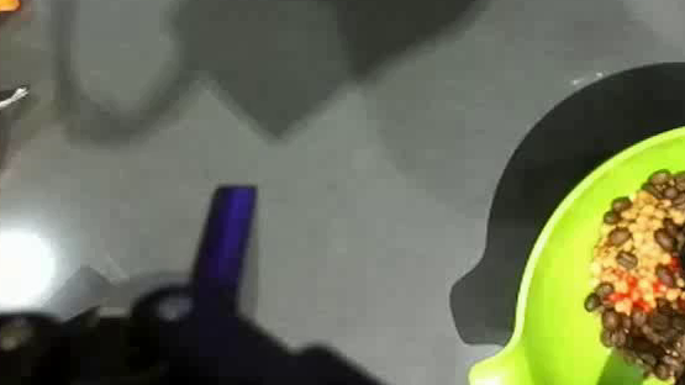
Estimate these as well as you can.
- depth reading for the spot at pixel (105, 42): 53 cm
- camera distance the spot at pixel (121, 19) minus the spot at pixel (523, 321): 11 cm
- the spot at pixel (523, 321) to the spot at pixel (332, 82) dist: 17 cm
- the spot at pixel (435, 62) depth (from camera): 49 cm
- camera-to-spot at pixel (332, 82) distance: 50 cm
